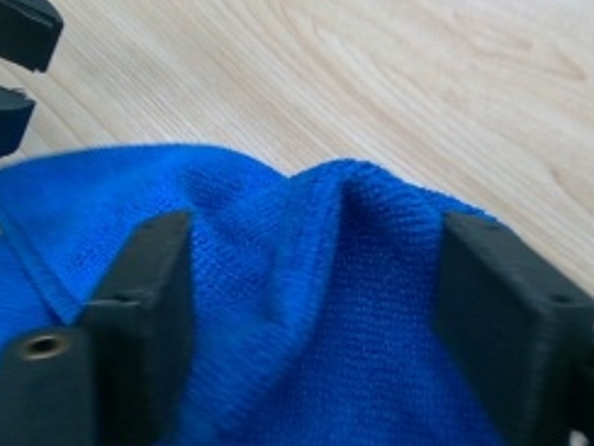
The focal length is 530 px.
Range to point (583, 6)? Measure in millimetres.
240

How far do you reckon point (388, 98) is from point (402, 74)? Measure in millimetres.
15

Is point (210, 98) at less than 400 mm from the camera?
yes

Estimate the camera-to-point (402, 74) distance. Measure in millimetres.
219

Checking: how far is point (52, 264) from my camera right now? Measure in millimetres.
139

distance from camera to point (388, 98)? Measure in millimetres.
211

